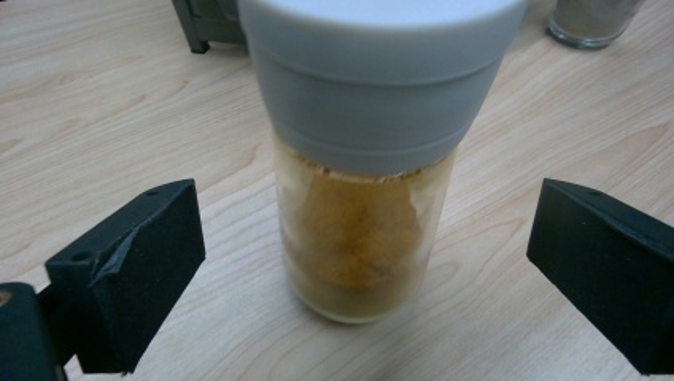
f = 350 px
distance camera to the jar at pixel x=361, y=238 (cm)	11.7
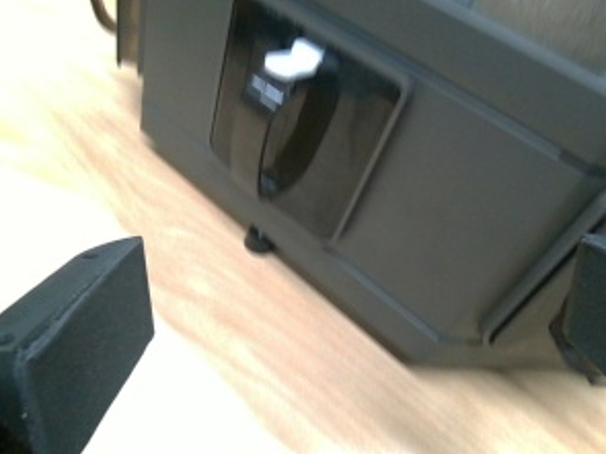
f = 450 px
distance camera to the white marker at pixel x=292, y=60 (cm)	14.1
